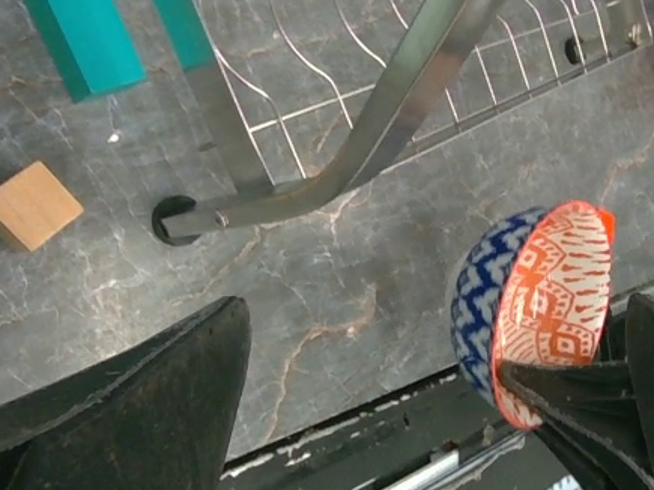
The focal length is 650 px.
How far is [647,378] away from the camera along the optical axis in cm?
12.1

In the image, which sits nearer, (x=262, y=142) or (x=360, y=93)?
(x=262, y=142)

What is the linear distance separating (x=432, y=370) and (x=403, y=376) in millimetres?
24

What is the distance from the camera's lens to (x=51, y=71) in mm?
295

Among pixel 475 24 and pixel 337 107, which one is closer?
pixel 475 24

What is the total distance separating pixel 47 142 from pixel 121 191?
0.035 meters

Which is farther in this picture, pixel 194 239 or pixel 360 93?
pixel 360 93

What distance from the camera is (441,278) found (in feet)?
1.387

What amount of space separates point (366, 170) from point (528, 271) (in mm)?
177

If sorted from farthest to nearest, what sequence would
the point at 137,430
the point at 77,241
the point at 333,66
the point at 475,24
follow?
the point at 333,66 > the point at 77,241 > the point at 475,24 > the point at 137,430

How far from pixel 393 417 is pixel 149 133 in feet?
0.691

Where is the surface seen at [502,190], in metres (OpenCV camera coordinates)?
(0.129, -0.040, 0.463)

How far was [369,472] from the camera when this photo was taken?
38.0 centimetres

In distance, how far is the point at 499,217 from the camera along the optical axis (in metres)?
0.460

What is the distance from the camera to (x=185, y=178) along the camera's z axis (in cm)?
32.7

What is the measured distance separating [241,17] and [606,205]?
1.193 ft

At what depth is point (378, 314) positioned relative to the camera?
39.1 cm

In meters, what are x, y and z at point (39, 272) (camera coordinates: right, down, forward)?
(-0.115, 0.011, 0.290)

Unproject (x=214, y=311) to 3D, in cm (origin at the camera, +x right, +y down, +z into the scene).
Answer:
(-2.1, 1.3, 13.3)

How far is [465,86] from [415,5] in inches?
2.60

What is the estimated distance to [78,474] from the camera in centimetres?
8.5

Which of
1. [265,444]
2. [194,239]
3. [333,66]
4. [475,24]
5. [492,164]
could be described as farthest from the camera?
[492,164]

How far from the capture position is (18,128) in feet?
0.944
